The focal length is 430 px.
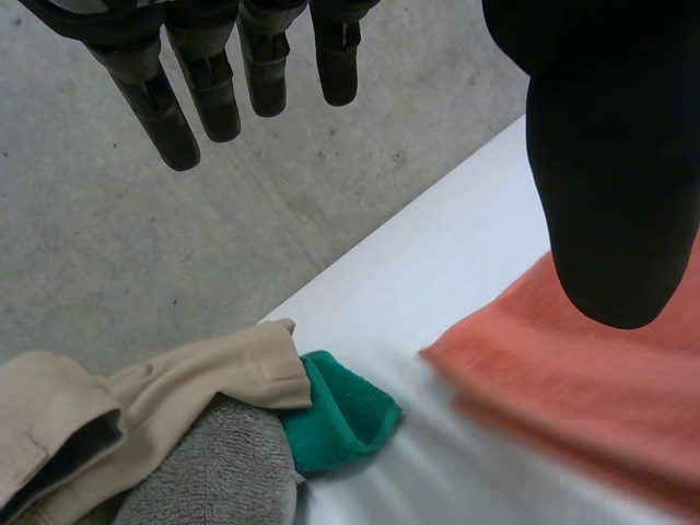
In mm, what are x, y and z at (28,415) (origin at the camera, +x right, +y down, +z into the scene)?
(-163, 76, 216)

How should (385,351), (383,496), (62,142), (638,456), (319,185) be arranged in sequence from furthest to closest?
(319,185)
(62,142)
(385,351)
(383,496)
(638,456)

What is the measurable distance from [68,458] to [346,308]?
0.325 m

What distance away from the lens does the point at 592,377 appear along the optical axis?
22.2 cm

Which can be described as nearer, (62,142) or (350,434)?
(350,434)

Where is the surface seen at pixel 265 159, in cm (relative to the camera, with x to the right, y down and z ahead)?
(-12.9, -16.1, 64.4)

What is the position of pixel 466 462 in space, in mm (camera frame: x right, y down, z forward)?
(61, 104, 226)

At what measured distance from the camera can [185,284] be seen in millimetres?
624

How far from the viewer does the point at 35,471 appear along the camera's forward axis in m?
0.175

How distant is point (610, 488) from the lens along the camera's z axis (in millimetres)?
175

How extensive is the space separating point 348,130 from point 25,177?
17.55 inches

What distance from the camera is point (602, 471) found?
7.15 inches

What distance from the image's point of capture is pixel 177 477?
217 mm

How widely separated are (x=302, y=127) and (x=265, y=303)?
0.278m

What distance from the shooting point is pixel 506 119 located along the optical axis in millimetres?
788

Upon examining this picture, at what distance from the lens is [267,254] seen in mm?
661

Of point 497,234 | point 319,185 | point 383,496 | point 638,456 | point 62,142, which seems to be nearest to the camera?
point 638,456

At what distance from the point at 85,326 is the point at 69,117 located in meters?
0.277

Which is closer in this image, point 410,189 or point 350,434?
point 350,434

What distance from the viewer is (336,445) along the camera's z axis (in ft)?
0.843

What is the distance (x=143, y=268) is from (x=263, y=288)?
17.1cm

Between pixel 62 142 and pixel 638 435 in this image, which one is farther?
pixel 62 142

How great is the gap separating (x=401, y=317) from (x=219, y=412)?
19.7cm
